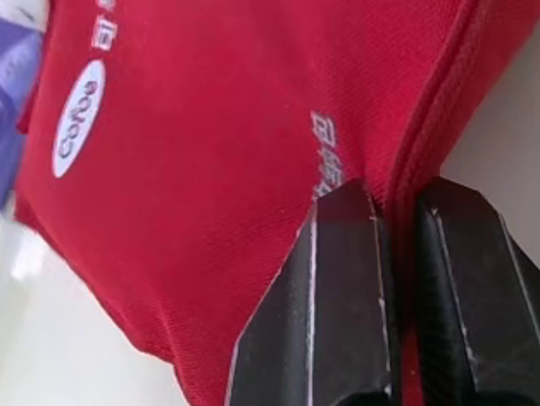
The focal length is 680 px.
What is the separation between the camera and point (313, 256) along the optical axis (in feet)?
0.237

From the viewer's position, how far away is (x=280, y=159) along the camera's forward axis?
0.379 feet

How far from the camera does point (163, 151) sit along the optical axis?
0.147 m

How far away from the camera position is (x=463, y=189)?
84 mm

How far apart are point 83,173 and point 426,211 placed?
0.390 ft

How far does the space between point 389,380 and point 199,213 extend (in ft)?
0.254

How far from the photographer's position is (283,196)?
114 mm

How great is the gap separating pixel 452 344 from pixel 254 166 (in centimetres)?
6.4

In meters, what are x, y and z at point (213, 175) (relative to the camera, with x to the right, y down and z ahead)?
(-0.011, -0.006, 0.130)

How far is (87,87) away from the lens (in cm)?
18.2

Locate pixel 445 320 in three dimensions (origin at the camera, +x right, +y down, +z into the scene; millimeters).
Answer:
(17, 12, 66)

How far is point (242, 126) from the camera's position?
125 millimetres

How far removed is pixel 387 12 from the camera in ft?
0.313

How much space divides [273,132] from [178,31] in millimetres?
44

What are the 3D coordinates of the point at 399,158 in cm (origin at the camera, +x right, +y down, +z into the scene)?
(1.7, -0.6, 8.7)

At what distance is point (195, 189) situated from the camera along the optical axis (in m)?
0.134

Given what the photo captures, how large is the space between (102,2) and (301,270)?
13.1 cm
